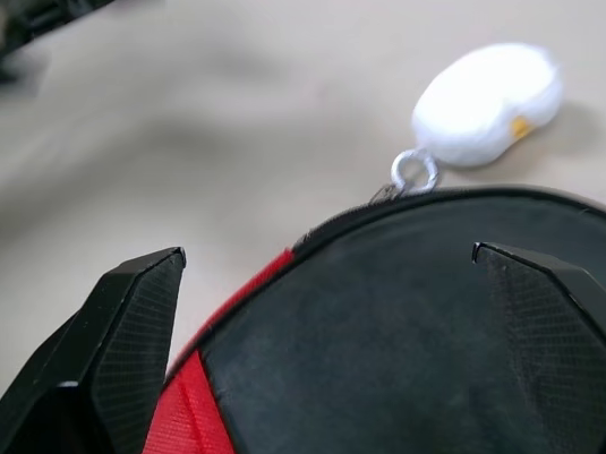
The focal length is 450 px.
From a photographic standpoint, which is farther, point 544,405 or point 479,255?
point 479,255

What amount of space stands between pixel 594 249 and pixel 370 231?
0.276ft

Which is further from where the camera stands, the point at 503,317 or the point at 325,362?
the point at 325,362

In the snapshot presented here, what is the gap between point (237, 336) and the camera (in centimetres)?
17.8

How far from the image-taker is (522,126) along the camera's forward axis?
220 mm

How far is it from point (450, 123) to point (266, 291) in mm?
121

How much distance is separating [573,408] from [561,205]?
0.135m

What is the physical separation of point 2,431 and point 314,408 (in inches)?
4.61

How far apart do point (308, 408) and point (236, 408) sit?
1.03 inches

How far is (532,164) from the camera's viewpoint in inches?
9.13

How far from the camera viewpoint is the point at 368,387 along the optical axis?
0.157 meters

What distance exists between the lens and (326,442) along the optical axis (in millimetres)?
148

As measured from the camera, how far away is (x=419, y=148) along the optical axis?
24.7cm

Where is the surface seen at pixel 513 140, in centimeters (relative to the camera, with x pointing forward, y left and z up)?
(22.5, -10.4, 4.3)

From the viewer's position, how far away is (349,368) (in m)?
0.163

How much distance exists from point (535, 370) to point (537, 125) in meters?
0.176

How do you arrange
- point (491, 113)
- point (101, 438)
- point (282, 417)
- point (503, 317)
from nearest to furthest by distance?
point (101, 438), point (503, 317), point (282, 417), point (491, 113)

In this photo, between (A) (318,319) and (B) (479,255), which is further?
(A) (318,319)

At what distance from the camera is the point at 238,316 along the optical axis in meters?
0.184

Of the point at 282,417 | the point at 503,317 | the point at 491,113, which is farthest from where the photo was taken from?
the point at 491,113

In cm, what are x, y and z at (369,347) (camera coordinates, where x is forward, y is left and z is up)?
(16.6, -2.5, -4.4)

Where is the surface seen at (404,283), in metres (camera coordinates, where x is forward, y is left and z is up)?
(0.179, -0.040, -0.022)

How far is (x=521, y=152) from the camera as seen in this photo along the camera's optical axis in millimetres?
238
